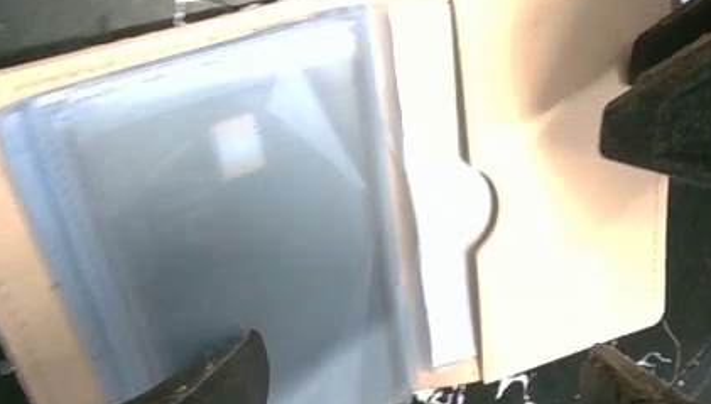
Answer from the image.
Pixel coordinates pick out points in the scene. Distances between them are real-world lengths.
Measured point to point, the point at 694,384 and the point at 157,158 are 24.4 cm apart.
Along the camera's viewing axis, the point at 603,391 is 12.3 cm out.
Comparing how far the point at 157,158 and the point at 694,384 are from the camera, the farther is the point at 694,384.
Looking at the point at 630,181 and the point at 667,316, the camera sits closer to the point at 630,181.
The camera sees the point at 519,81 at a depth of 16.3 cm.
